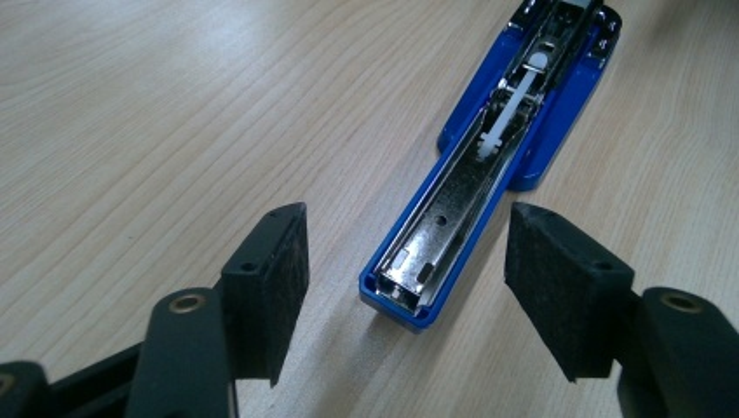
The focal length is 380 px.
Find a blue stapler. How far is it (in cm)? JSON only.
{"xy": [534, 80], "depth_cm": 16.0}
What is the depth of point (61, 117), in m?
0.190
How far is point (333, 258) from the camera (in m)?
0.154
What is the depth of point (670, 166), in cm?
17.6
